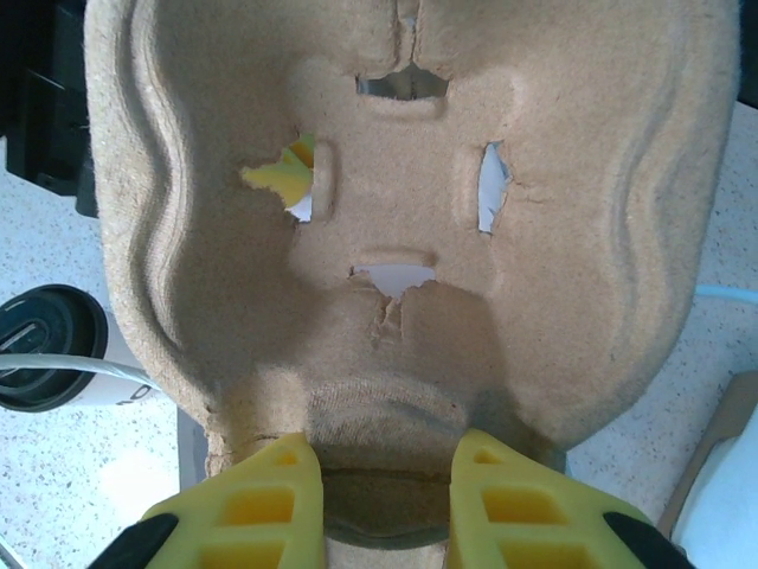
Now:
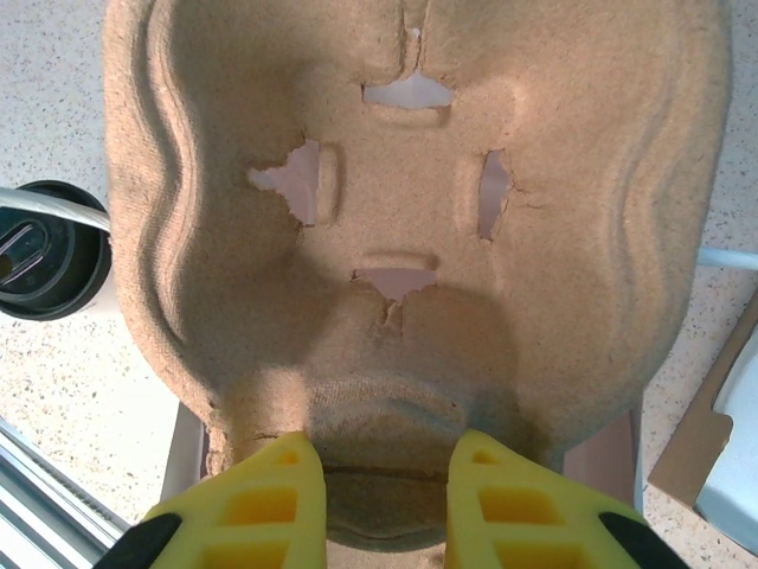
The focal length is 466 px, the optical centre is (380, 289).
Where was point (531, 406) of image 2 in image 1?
moved
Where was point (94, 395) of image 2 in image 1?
[68, 485]
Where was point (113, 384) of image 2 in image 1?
[89, 474]
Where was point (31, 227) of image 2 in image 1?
[34, 326]
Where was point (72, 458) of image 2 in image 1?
[35, 551]
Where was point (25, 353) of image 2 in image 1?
[10, 438]
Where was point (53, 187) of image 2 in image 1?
[62, 291]
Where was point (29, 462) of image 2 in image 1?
out of view
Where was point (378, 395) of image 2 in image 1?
moved
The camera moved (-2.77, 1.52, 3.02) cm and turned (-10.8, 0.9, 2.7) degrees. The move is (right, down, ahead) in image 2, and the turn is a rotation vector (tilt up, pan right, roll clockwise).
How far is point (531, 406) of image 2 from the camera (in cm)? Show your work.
In image 1: it moved, so can't triangulate
Depth by eye ≈ 9.2 cm
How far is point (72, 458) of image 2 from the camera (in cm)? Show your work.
In image 1: (35, 551)
Lens distortion: small
With the camera's turn undone = (35, 551) rotated by (10.8, -0.9, -2.7) degrees = (63, 462)
Shift in x = 63 - 72 = -9 px, too small to triangulate
Depth by eye ≈ 38.0 cm
